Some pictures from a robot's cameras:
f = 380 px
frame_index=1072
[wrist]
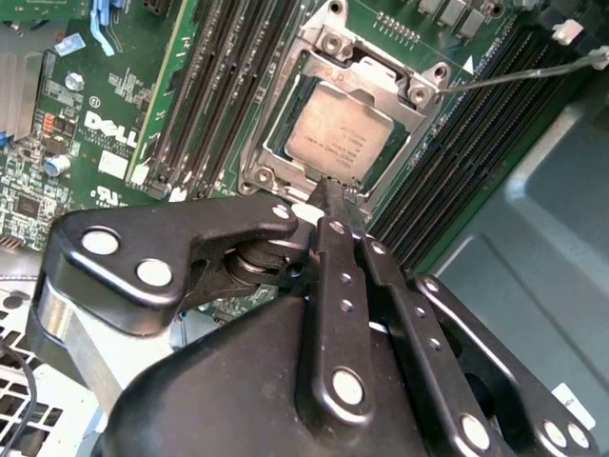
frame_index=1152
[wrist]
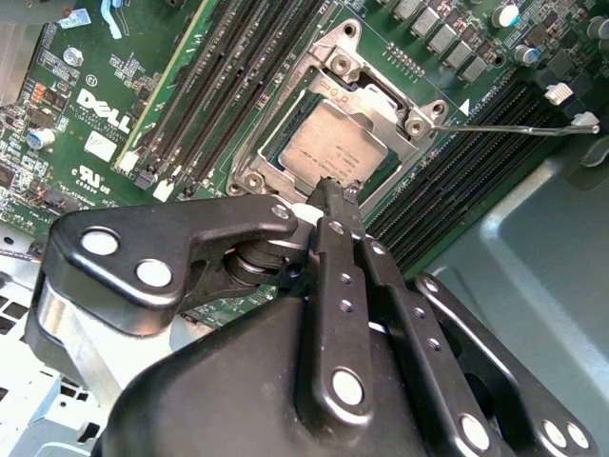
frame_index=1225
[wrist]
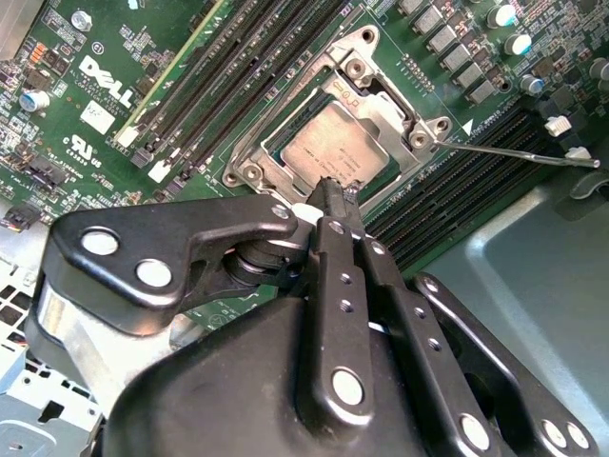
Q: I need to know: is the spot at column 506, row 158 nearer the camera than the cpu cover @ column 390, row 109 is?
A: No.
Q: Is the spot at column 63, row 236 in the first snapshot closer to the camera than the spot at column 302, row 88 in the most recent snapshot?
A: Yes.
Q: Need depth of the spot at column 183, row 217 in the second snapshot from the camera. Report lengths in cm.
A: 8.8 centimetres.
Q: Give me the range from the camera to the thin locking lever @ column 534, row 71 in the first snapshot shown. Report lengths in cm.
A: 12.6 centimetres.
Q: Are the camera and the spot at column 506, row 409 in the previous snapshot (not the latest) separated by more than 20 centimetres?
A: No.
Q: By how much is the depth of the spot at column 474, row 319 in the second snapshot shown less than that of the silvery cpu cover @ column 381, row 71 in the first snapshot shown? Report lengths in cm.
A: 5.0 centimetres.
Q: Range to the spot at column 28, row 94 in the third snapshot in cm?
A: 16.8 centimetres.
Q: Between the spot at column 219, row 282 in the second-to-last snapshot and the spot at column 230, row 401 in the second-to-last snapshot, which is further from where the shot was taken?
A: The spot at column 219, row 282 in the second-to-last snapshot.
